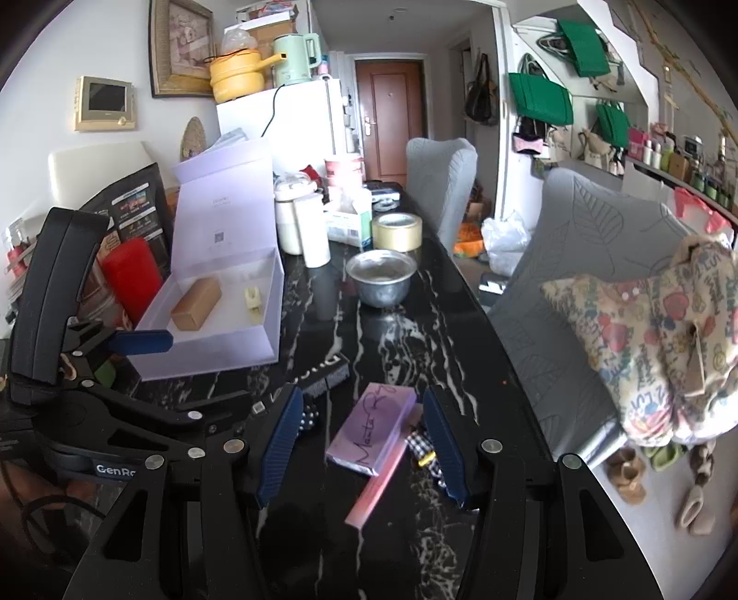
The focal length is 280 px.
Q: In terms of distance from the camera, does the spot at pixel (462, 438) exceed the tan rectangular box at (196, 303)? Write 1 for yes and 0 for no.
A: 0
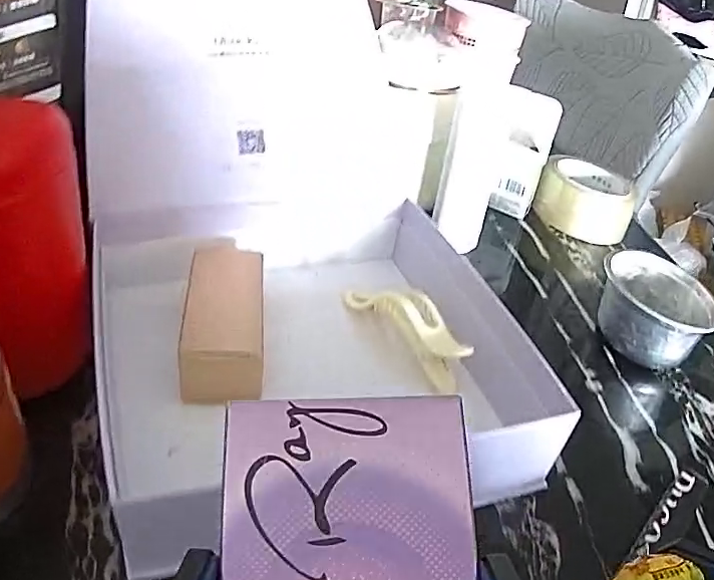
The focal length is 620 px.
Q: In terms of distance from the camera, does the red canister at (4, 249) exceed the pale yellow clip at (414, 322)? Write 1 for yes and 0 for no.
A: 0
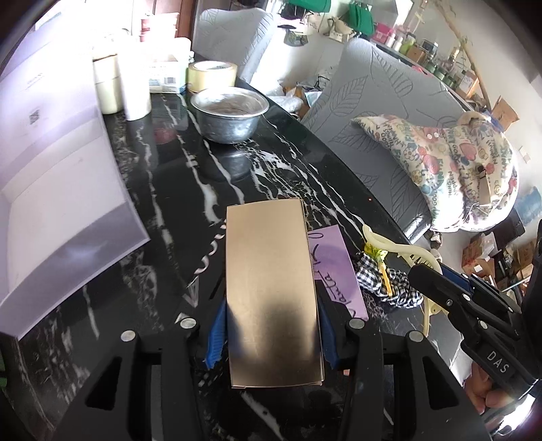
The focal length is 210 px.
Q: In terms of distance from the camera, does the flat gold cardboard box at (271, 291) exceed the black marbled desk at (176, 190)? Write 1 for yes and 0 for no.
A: 0
